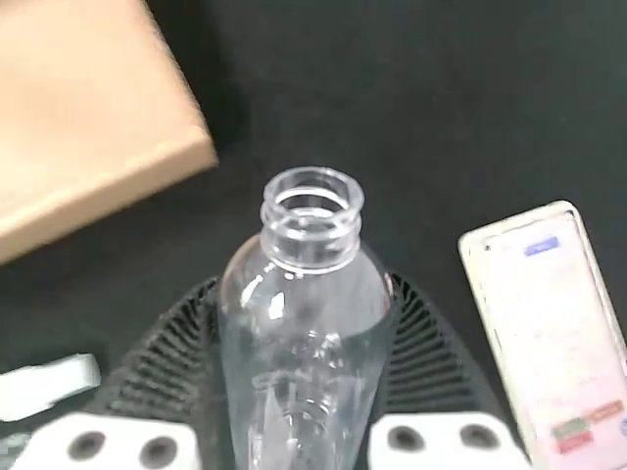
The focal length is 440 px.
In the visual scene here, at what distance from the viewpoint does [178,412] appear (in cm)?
8.6

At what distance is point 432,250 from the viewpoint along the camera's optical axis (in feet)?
0.872

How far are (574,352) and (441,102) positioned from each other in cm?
16.7

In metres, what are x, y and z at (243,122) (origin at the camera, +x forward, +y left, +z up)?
(0.259, 0.037, 0.063)

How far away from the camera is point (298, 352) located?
108mm

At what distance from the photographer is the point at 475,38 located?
10.72 inches

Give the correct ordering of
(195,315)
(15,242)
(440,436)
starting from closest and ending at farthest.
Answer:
(440,436) < (195,315) < (15,242)

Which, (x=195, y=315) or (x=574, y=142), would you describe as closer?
(x=195, y=315)

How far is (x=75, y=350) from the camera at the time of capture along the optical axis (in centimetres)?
24.4

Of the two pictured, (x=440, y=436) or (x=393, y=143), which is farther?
(x=393, y=143)

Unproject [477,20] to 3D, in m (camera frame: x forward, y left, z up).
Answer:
(0.273, -0.104, 0.128)

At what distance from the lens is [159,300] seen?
0.250 metres

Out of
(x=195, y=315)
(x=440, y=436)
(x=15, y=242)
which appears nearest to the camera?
(x=440, y=436)

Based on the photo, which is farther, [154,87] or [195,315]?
[154,87]

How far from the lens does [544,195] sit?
0.270m

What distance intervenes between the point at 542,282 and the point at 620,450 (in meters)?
0.112

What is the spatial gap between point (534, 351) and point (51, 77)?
0.324 meters

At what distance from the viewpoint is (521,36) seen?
10.79 inches

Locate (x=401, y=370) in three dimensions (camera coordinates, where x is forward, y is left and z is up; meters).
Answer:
(0.097, -0.020, -0.030)

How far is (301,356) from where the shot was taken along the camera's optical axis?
0.109 metres

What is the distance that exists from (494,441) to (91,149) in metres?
0.255

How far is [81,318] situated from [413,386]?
8.34 inches

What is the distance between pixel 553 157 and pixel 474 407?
0.233m
